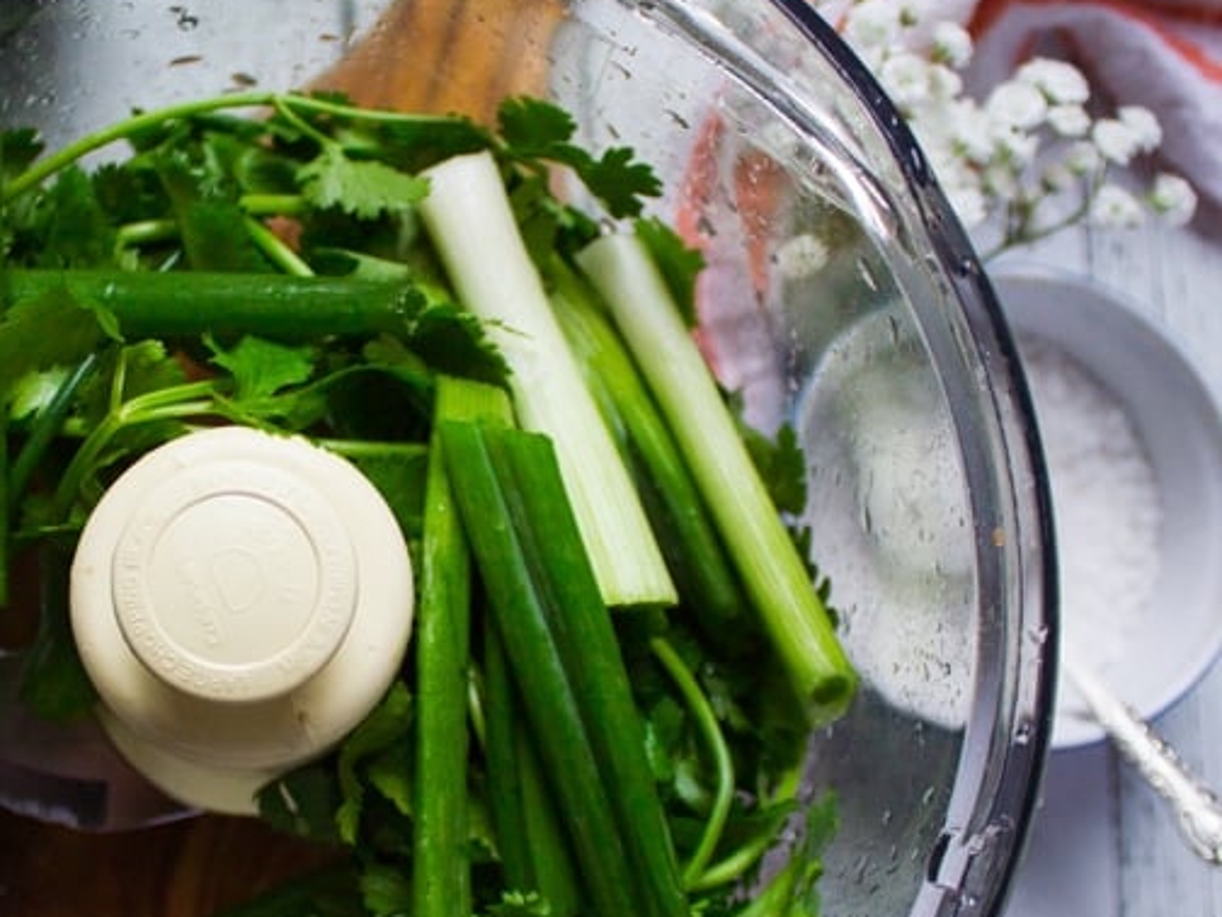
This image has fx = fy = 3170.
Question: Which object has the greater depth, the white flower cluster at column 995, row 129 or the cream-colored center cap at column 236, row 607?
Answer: white flower cluster

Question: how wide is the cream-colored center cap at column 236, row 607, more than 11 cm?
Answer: Nope.

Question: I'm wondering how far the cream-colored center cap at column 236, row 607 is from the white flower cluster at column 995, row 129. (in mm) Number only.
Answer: 205

